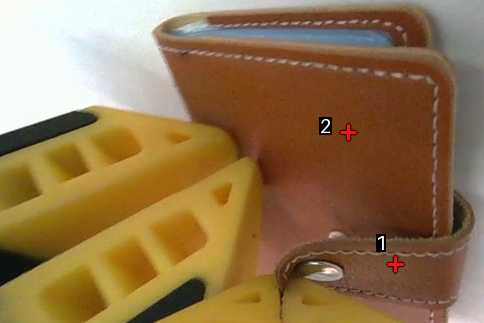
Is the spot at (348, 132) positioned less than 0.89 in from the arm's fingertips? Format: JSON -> {"result": false}
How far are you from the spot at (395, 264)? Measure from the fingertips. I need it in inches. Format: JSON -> {"result_in": 1.0}
